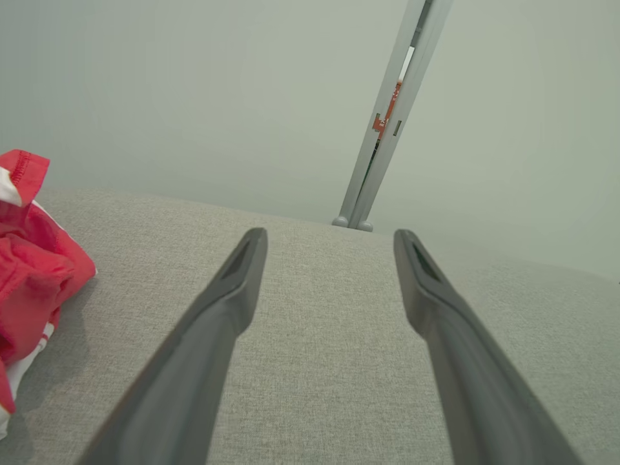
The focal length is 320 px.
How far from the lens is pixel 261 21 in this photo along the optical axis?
559mm

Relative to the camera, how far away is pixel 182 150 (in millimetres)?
674

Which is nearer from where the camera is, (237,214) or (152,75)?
(237,214)

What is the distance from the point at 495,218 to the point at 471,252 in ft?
1.248

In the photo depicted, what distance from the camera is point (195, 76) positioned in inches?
23.63

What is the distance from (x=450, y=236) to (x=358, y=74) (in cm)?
48.2

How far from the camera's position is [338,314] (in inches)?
11.91

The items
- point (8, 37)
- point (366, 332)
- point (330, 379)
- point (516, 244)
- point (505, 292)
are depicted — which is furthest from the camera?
point (516, 244)

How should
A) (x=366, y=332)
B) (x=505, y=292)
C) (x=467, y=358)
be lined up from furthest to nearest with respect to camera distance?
(x=505, y=292), (x=366, y=332), (x=467, y=358)

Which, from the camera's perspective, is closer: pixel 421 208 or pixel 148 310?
pixel 148 310

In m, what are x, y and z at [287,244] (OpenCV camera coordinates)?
(-0.028, 0.014, 0.388)

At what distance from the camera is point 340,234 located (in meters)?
0.462

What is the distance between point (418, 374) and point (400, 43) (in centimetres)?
59.4

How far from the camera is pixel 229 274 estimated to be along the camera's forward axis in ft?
0.292

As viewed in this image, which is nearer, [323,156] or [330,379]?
[330,379]

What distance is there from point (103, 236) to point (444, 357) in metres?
0.354

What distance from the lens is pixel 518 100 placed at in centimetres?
66.0

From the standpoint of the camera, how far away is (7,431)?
17.3 centimetres

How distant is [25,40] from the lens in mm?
548

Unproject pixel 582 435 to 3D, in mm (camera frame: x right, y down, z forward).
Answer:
(232, 174, 254)

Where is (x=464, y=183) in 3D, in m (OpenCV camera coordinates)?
(0.379, -0.120, 0.757)

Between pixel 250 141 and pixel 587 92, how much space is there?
0.762 metres

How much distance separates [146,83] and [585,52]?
2.972 feet
